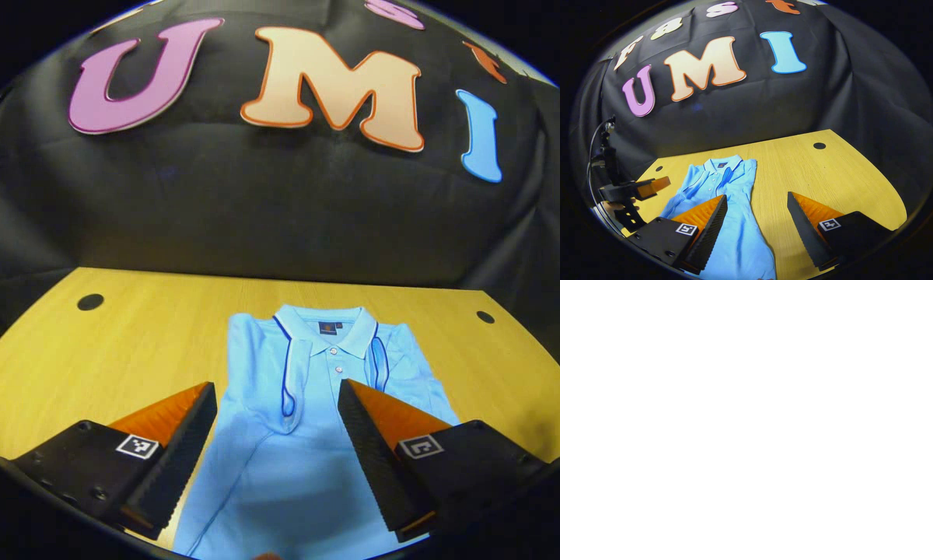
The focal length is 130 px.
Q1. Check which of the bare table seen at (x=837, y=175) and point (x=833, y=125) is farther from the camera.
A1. point (x=833, y=125)

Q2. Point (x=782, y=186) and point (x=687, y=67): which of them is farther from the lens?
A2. point (x=687, y=67)

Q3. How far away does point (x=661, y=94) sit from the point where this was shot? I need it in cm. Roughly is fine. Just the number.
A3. 45

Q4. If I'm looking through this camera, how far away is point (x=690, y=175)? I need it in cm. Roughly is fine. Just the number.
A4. 44

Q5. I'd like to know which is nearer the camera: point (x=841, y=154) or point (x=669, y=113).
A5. point (x=841, y=154)

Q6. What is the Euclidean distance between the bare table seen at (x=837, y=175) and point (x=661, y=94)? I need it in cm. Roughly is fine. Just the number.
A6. 80

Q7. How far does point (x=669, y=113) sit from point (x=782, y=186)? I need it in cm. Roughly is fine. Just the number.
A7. 61

